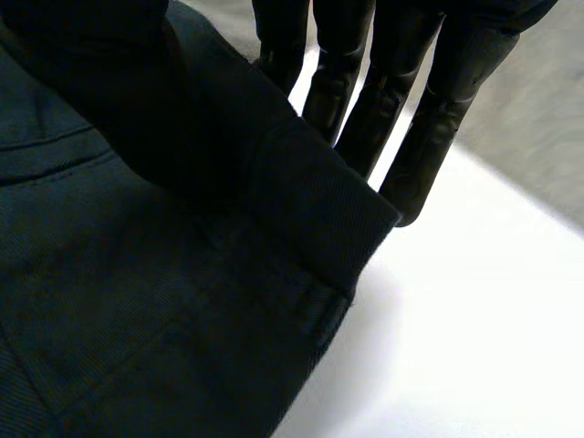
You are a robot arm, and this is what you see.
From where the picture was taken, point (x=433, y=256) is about 10.0 inches away.
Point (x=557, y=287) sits 11.5 inches from the camera.
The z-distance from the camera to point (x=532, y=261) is 12.4 inches.
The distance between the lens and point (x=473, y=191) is 15.6 inches.
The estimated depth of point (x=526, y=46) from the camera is 18.3 inches.
